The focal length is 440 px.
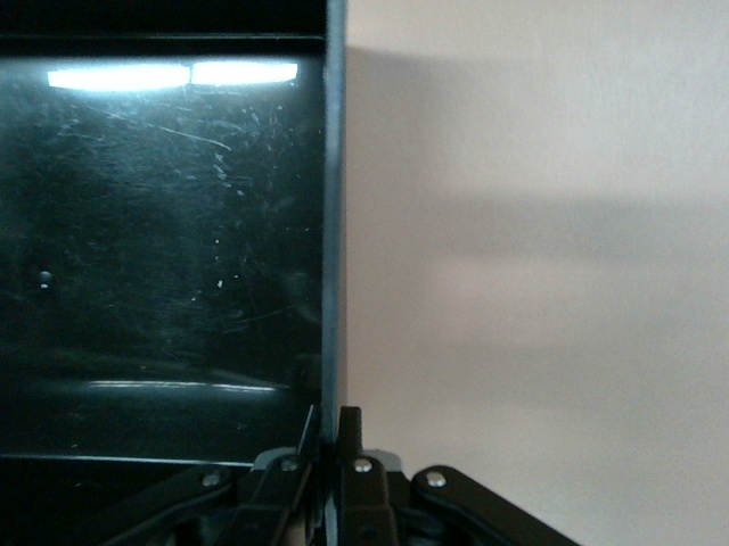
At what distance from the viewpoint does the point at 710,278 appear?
22.8 centimetres

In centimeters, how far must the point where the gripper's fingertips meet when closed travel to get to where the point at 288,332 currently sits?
8.1

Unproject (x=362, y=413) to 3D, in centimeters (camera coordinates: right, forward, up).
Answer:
(-0.3, 25.2, -8.0)

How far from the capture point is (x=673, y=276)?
22.8 centimetres

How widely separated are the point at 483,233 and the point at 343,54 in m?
0.136

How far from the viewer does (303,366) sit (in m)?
0.238

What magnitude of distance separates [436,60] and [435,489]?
0.573 feet

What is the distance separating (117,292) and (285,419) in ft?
0.367

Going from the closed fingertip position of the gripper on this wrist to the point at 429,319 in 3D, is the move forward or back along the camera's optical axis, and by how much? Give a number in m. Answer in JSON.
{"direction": "forward", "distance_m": 0.071}

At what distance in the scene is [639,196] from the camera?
0.706 feet

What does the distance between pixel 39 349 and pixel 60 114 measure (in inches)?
4.99

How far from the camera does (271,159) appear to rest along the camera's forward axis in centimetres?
20.7

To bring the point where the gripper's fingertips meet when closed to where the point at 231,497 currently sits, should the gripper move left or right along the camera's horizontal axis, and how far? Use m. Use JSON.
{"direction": "left", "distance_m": 0.023}

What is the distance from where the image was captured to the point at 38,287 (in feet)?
0.749

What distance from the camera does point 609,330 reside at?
237 millimetres

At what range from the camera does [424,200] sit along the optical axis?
0.216 metres

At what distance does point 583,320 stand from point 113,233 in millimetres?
248

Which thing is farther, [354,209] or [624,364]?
[624,364]

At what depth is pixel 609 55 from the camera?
196mm

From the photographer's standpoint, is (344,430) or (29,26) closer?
(344,430)

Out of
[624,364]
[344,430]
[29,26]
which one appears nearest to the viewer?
[344,430]

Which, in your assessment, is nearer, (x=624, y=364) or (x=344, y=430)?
(x=344, y=430)

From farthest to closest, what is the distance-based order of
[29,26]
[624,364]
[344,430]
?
[624,364]
[29,26]
[344,430]

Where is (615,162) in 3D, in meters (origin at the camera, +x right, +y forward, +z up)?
(0.119, 0.210, 0.054)

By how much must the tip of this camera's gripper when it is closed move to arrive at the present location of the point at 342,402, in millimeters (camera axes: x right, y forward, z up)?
(2, -10, 15)

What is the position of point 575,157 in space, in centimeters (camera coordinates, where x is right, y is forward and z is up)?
(10.0, 21.0, 5.6)

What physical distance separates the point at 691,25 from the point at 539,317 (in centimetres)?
14.9
